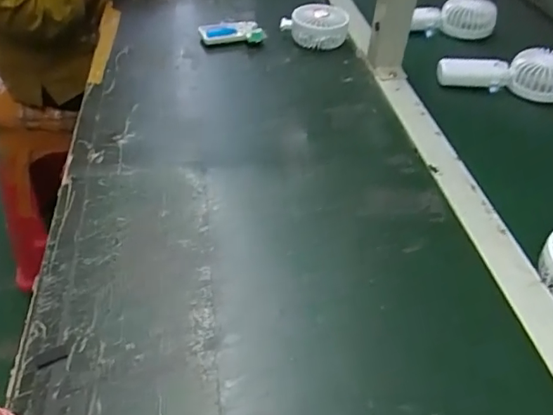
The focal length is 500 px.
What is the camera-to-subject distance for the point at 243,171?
536 millimetres

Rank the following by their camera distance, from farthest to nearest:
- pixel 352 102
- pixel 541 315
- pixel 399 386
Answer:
pixel 352 102 > pixel 541 315 > pixel 399 386

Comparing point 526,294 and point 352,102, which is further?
point 352,102

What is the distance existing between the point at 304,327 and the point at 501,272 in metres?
0.19

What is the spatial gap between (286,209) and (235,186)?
6.4cm

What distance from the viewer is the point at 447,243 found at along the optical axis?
0.47 metres

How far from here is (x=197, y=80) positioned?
0.67 meters

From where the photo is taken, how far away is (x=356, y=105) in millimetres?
664

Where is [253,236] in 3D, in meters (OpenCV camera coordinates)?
(-0.022, 0.027, 0.463)

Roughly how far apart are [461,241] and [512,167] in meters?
0.32

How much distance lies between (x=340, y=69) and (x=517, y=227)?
0.35 meters

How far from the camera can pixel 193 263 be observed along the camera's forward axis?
441mm

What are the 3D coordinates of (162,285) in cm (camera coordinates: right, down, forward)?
(-9.8, 6.6, 42.2)

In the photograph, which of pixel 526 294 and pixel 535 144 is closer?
pixel 526 294

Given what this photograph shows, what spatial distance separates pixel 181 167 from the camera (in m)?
0.56

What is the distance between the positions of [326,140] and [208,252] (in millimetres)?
234

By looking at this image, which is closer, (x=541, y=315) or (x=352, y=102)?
(x=541, y=315)

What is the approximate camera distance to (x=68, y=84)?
0.89 meters

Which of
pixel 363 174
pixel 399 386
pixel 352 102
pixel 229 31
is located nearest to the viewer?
pixel 399 386

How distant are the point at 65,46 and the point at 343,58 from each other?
46.8 cm

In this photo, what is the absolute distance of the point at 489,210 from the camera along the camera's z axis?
0.51 metres

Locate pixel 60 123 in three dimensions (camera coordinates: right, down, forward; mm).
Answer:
(-438, -171, 993)

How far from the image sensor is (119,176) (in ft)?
1.72
